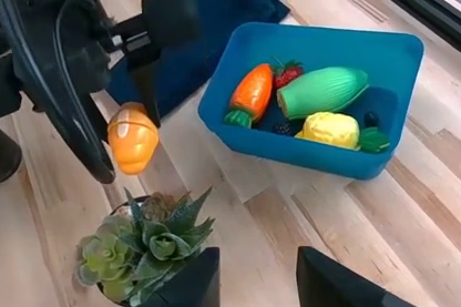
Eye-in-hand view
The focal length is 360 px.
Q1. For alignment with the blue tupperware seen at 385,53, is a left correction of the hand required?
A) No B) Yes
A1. A

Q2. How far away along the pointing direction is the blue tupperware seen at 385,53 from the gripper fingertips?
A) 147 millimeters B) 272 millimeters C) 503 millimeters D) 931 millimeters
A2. B

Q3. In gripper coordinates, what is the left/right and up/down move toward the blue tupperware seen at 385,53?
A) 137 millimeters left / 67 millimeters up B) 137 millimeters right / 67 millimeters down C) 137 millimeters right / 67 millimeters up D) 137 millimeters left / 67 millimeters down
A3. C

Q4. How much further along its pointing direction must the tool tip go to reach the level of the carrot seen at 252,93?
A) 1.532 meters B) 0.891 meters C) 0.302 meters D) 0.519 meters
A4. C

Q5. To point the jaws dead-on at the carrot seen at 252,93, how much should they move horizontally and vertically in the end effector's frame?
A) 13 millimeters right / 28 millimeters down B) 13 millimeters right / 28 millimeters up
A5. B

